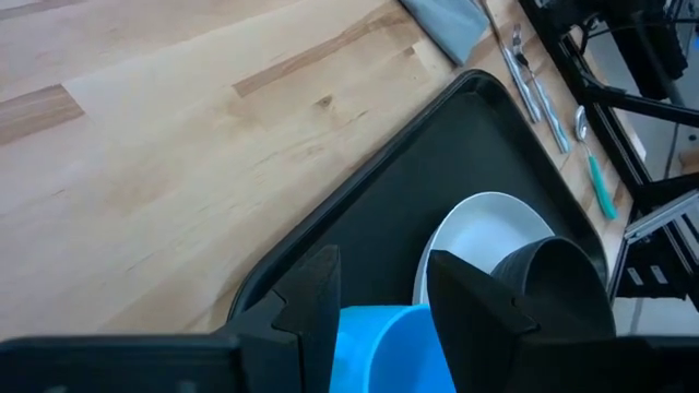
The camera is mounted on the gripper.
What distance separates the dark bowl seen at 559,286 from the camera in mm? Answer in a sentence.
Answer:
The camera's distance to the dark bowl seen at 559,286 comes out to 358 millimetres.
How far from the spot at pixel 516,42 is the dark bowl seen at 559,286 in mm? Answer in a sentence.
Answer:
From the dark bowl seen at 559,286 to the spot at pixel 516,42 it is 392 millimetres.
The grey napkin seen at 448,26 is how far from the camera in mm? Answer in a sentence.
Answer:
As far as I can tell, the grey napkin seen at 448,26 is 443 millimetres from the camera.
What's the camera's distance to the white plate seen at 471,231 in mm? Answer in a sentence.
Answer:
The camera sees the white plate seen at 471,231 at a depth of 375 millimetres.
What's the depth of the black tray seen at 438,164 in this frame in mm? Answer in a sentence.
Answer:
From the viewpoint of this photo, the black tray seen at 438,164 is 383 millimetres away.
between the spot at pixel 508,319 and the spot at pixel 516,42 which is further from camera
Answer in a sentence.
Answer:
Between the spot at pixel 508,319 and the spot at pixel 516,42, the greater distance from the camera belongs to the spot at pixel 516,42.
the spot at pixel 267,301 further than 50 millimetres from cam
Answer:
Yes.
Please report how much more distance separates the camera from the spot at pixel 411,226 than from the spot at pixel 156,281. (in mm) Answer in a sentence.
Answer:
Relative to the spot at pixel 156,281, the spot at pixel 411,226 is further back by 122 millimetres.
